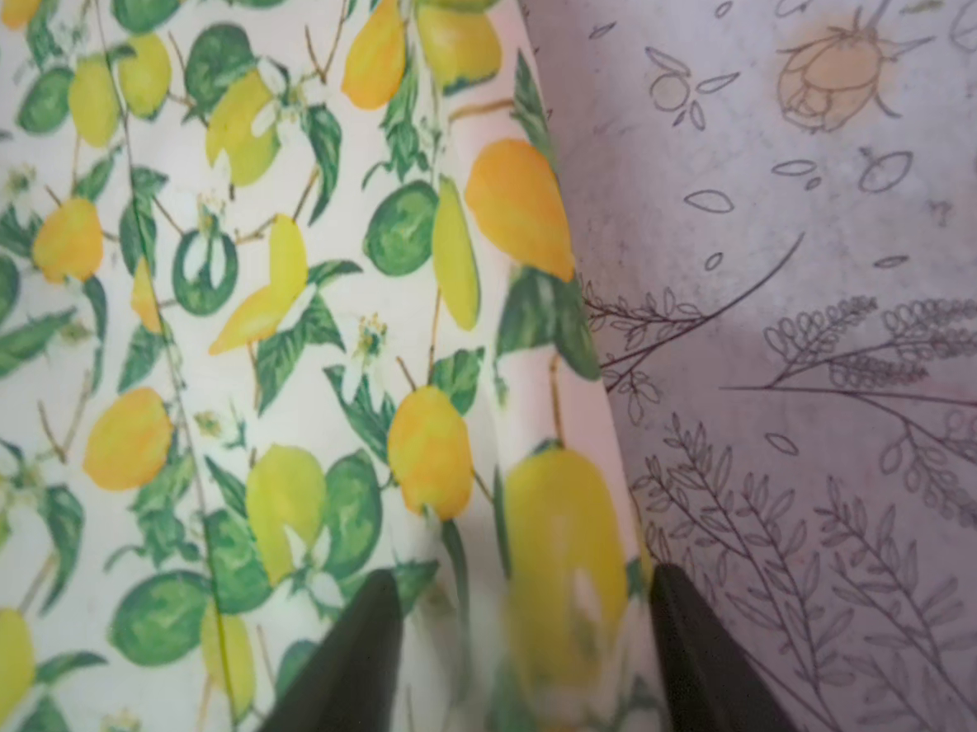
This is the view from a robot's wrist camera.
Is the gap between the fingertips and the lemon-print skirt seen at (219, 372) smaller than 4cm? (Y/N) N
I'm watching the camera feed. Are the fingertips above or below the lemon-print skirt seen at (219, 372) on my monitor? below
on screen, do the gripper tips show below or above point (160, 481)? below
